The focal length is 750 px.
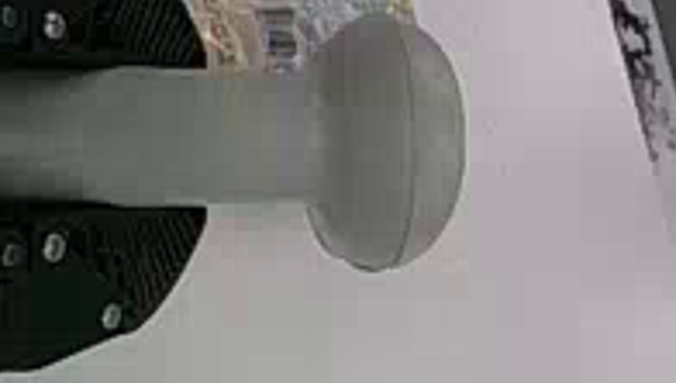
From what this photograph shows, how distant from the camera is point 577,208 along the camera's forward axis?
0.495 m

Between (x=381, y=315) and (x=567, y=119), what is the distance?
0.239 meters

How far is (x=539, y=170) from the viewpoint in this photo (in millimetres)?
476

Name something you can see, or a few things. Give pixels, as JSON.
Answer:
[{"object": "scanner", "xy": [388, 139]}]

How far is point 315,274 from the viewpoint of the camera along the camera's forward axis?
0.337 m

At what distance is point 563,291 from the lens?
18.14 inches

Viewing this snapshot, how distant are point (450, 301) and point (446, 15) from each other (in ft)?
0.574

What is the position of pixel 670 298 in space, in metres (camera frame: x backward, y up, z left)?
(-0.554, -0.083, -0.255)

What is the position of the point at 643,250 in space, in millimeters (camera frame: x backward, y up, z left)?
(-544, -45, -230)

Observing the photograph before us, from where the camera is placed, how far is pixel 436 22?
1.440 ft

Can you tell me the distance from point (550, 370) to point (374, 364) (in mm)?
139

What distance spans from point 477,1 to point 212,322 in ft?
0.936

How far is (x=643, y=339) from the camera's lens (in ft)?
1.680

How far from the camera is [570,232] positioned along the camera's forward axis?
483mm

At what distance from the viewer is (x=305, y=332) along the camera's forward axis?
1.069 feet
